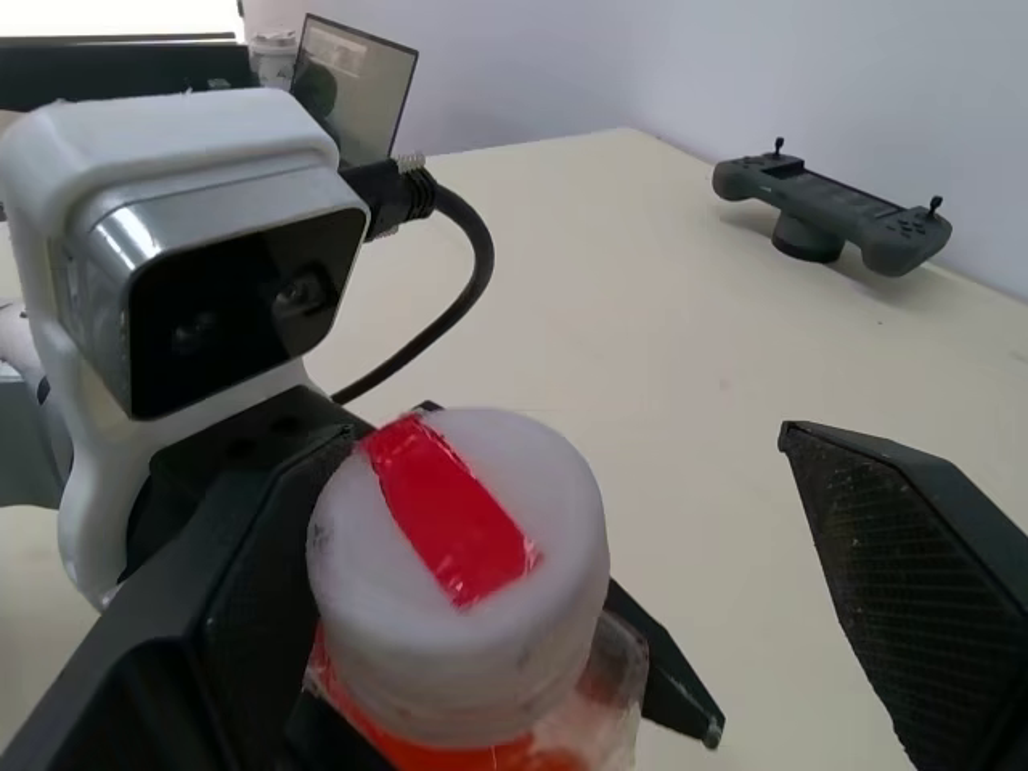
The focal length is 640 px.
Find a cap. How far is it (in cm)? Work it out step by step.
Location: (456, 554)
Edge pixels: (309, 578), (607, 578)
Span in the image = 607 - 309 = 298 px
True span ≈ 3.9 cm
Distance from the camera = focal length * true span / span in the image = 640 * 3.9 / 298 = 8.4 cm
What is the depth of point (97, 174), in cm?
8.3
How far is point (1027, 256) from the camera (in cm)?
52.4
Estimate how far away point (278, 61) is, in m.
1.037
